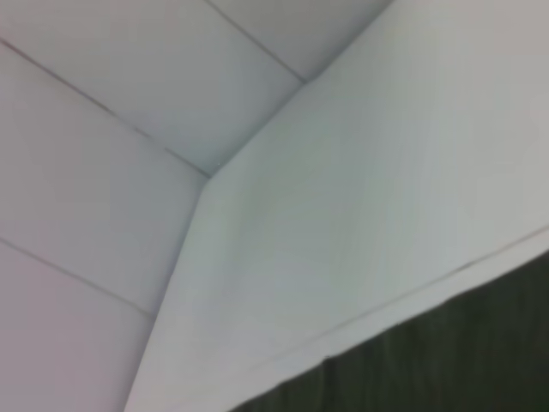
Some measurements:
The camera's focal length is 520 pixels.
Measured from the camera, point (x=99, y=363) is 95.1 centimeters away.
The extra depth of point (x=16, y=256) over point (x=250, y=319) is 27.3 centimeters.
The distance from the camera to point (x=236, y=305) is 73.8 centimeters.
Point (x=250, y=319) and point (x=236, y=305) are 6.7 centimeters apart.
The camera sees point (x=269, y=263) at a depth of 71.6 centimeters.
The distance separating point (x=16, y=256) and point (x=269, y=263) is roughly 51.6 centimeters.
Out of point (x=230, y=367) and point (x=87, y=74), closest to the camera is point (x=230, y=367).
